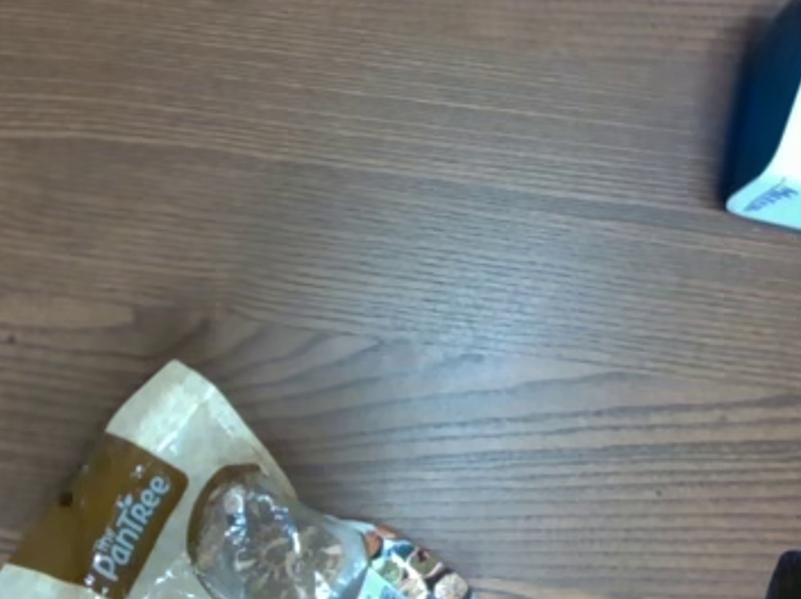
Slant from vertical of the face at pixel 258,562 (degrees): 84°
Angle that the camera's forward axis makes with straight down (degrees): 8°
